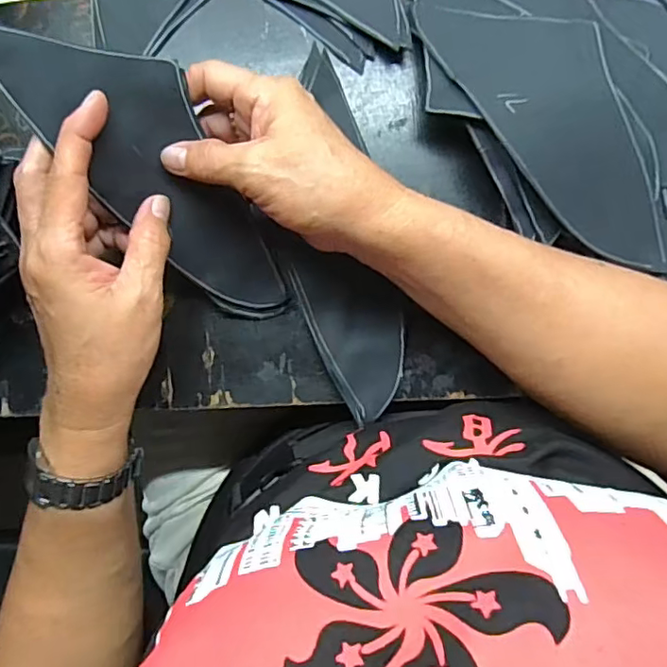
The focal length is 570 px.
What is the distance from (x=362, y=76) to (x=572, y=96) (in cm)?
11.7

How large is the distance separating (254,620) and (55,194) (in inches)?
7.84

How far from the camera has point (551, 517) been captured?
22.5 cm

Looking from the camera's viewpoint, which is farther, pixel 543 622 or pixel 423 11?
pixel 423 11

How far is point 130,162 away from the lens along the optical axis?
282mm

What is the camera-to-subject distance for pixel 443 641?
19.9 centimetres

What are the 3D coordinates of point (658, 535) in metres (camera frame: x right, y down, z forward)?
(0.107, 0.067, 0.215)

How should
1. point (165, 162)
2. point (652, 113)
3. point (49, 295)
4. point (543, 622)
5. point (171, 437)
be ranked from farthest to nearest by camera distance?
point (171, 437) → point (652, 113) → point (165, 162) → point (49, 295) → point (543, 622)

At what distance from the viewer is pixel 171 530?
0.452 m

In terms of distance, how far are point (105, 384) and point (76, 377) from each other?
0.046 ft

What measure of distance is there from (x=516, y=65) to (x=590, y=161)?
0.064m

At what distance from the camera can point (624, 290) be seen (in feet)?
0.924

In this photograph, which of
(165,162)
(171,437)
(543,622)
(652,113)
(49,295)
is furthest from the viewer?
(171,437)

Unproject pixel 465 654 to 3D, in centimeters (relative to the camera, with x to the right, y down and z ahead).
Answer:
(3.9, 9.9, 19.4)

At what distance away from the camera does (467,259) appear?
273 mm

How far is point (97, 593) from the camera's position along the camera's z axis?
0.302 m

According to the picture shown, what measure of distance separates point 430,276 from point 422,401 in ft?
0.305

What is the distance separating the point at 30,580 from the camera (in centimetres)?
29.6

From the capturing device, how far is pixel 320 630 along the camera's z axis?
8.18 inches

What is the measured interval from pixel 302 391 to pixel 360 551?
132 mm

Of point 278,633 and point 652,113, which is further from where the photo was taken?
point 652,113

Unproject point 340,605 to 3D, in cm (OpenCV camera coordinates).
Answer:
(0.1, 9.6, 21.4)

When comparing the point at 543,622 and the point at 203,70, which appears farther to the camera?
the point at 203,70
